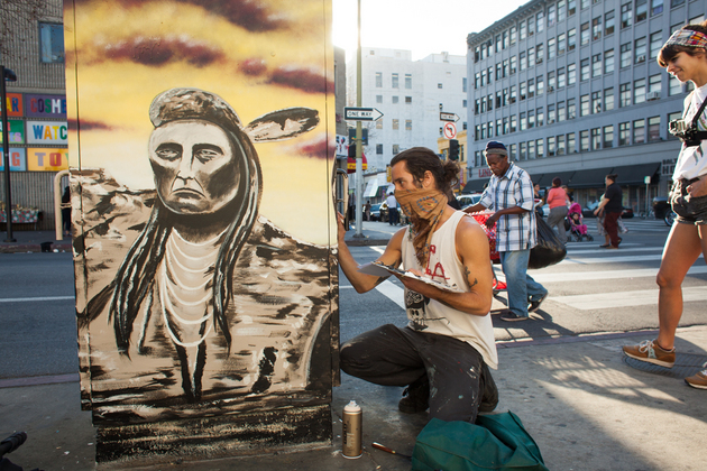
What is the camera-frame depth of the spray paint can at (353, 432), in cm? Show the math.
Edges: (352, 399), (351, 459)
Physical size across the view ≈ 26.7 cm
Size in pixels = √((352 − 351)² + (459 − 399)²) = 60 px
Focal length ≈ 510 px
Distance from the camera = focal length × physical size ÷ size in pixels = 510 × 26.7 ÷ 60 = 226.9 cm
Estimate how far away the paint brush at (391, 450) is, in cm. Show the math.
Edges: (371, 443), (411, 457)
Physical size across the view ≈ 19.6 cm
Size in pixels = √((411 − 371)² + (457 − 443)²) = 42 px
Distance from the camera = focal length × physical size ÷ size in pixels = 510 × 19.6 ÷ 42 = 238.0 cm
